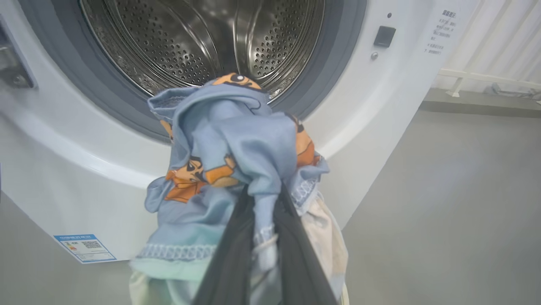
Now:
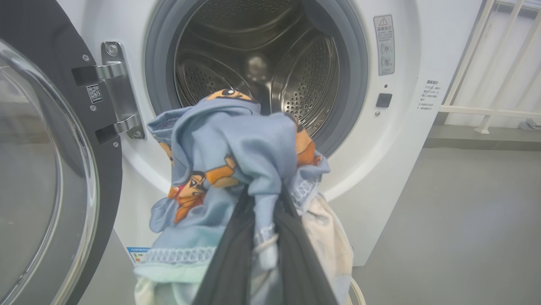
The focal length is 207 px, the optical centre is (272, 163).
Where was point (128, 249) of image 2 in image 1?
[56, 237]
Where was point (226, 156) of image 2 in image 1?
moved
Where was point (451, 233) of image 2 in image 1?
[421, 195]
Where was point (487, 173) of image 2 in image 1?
[454, 136]
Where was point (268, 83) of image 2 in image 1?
[230, 20]
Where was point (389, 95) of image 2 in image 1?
[392, 29]
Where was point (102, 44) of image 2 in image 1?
out of view
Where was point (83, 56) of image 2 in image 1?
out of view
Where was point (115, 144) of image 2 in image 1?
out of view
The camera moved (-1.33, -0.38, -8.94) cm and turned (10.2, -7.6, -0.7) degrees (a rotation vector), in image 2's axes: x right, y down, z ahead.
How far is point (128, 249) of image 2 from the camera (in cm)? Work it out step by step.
Same point in image 1: (56, 237)
Lens distortion: too large to triangulate
Depth by eye ≈ 44.3 cm
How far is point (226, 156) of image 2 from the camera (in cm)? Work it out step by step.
Same point in image 1: it moved, so can't triangulate
Depth by eye ≈ 7.8 cm
